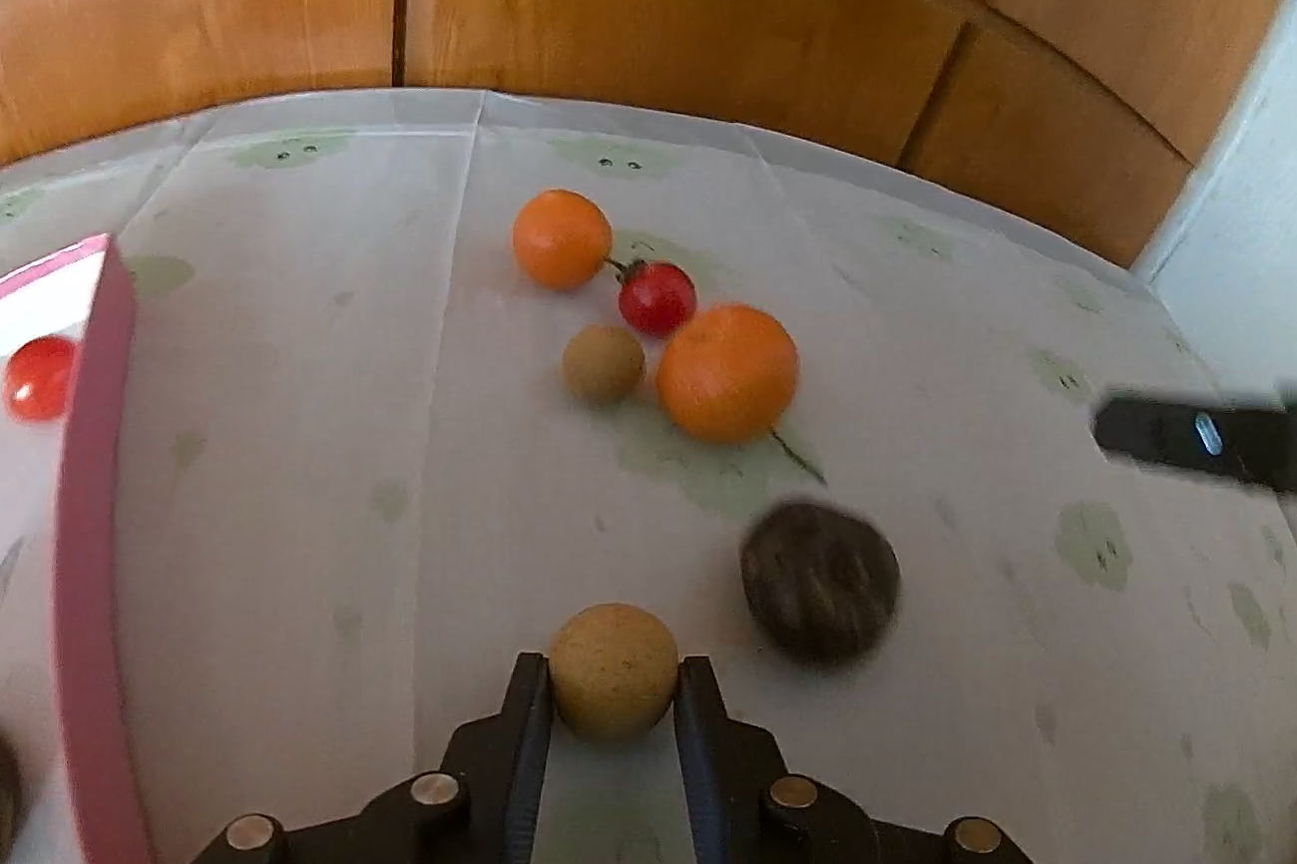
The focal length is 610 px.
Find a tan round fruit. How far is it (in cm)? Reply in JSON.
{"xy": [601, 366], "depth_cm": 16.7}
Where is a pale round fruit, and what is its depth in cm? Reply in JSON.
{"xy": [612, 659], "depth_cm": 10.8}
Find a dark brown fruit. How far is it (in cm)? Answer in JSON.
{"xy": [822, 579], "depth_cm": 13.0}
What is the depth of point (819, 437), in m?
0.192
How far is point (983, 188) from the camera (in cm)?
40.3
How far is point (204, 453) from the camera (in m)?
0.140
